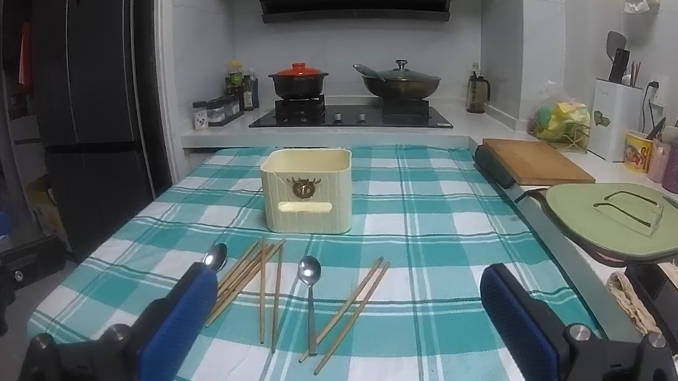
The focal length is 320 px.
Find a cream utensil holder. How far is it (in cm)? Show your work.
Pixel: (308, 184)
Edge pixels: (263, 191), (351, 191)
Size in the image = 351 − 263 = 88 px
Physical size ≈ 15.5 cm
Distance from the camera = focal length × physical size ÷ size in the image = 320 × 15.5 ÷ 88 = 56.4 cm
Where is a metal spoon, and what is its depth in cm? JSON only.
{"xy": [216, 256], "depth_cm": 47.6}
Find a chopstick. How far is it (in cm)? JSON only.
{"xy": [385, 266], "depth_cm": 48.6}
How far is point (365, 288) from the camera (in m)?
0.436
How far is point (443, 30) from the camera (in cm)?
140.5
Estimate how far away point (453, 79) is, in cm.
148.4
